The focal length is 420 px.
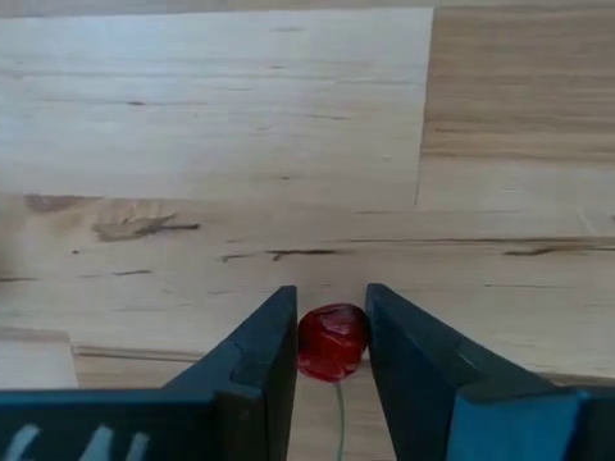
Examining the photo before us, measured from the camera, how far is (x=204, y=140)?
104 mm

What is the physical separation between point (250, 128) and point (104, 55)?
3.9 centimetres

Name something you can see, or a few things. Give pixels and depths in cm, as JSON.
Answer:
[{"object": "cherry", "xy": [331, 339], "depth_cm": 10.1}]

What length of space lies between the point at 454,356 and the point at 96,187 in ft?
0.32

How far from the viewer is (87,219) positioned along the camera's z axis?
115mm

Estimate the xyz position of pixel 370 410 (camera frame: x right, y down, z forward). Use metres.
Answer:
(0.019, 0.054, 0.125)

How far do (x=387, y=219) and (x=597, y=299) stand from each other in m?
0.06

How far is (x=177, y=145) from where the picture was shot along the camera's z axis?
4.14 inches

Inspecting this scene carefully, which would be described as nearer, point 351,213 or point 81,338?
point 351,213

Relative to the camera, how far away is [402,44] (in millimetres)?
91

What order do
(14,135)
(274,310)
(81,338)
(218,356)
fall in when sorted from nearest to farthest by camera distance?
(218,356), (274,310), (14,135), (81,338)

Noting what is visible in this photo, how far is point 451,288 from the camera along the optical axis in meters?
0.11

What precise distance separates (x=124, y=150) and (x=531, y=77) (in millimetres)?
98

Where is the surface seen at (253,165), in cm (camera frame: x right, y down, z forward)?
(-1.4, -1.6, 10.5)

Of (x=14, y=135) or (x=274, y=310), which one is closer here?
(x=274, y=310)

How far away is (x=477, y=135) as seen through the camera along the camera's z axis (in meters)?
0.10

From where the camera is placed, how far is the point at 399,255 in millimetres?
108

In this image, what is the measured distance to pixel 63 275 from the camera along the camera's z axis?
12.3 centimetres
